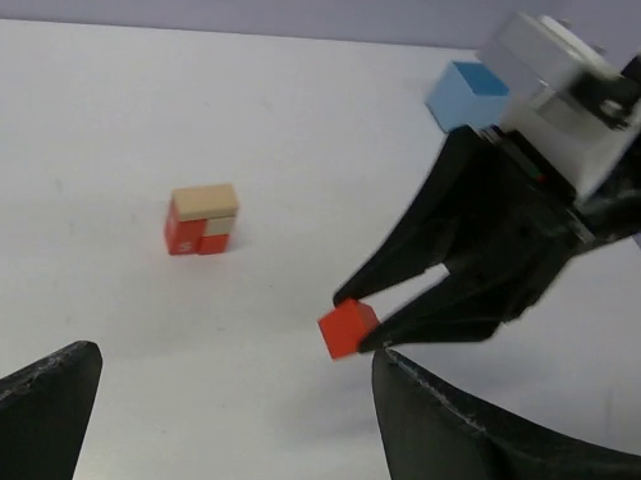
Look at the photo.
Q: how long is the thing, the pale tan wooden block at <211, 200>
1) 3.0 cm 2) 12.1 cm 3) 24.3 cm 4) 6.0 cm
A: 4
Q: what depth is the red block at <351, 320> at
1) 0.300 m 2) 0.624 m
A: 1
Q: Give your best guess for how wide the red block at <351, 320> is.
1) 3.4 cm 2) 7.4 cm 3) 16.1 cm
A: 1
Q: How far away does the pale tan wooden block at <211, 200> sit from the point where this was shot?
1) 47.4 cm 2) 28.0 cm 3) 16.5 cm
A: 1
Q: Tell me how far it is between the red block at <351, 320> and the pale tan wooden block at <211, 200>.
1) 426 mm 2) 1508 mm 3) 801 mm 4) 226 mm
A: 4
